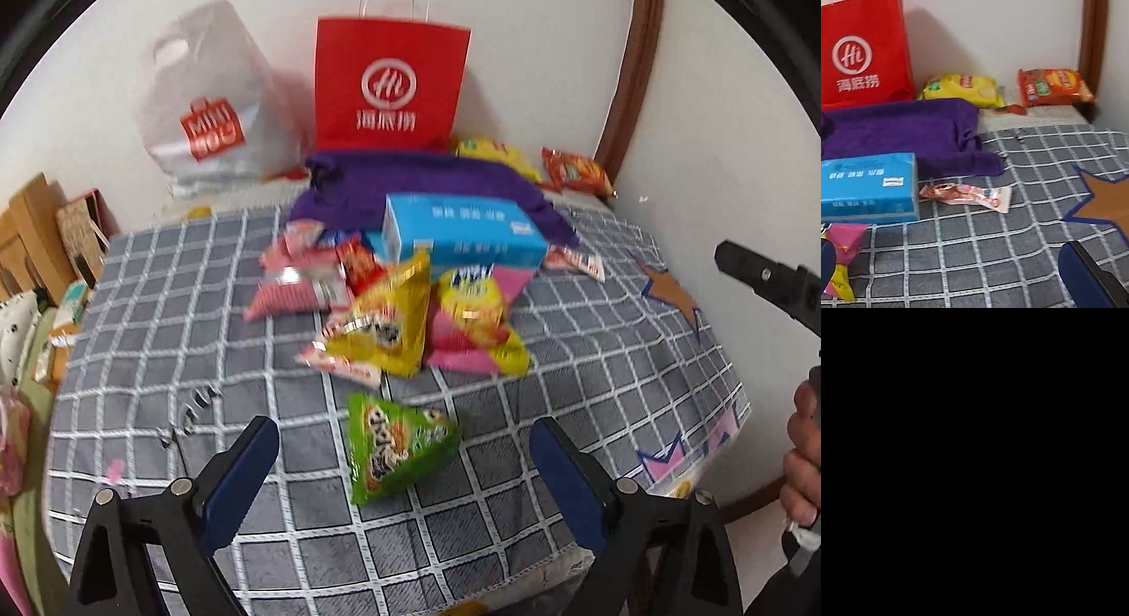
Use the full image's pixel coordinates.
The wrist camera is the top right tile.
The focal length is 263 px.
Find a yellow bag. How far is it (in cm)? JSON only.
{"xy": [964, 87], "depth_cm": 56.4}
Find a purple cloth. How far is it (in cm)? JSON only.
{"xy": [899, 131], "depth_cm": 50.5}
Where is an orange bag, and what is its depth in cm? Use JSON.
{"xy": [1054, 85], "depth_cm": 56.7}
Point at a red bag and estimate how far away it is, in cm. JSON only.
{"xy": [857, 46], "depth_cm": 45.9}
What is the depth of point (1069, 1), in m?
0.522
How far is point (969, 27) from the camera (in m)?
0.564
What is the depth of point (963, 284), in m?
0.261
